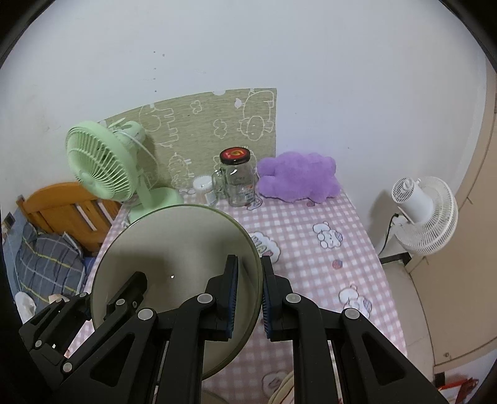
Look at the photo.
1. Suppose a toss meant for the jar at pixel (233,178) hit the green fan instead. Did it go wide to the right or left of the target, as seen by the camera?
left
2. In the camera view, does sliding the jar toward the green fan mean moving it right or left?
left
